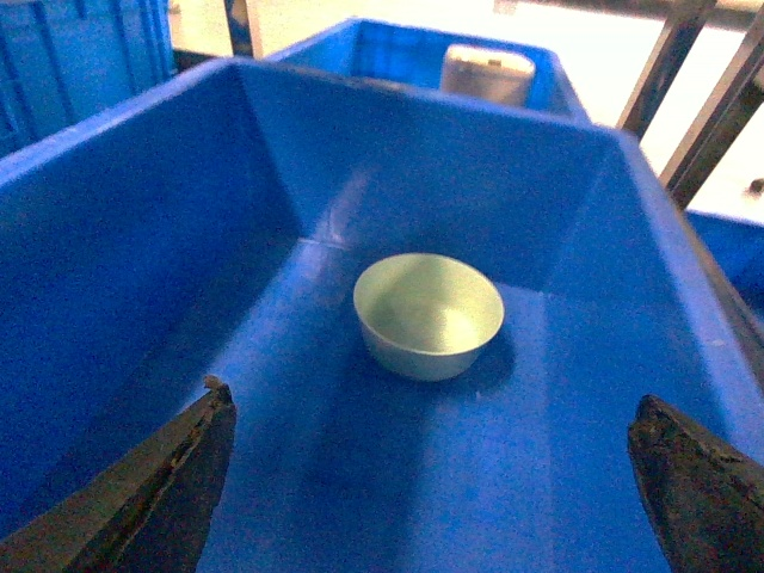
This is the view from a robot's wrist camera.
Along the tool axis, the bowl seen at (427,309) sits beyond the tool tip by 30.4 cm.
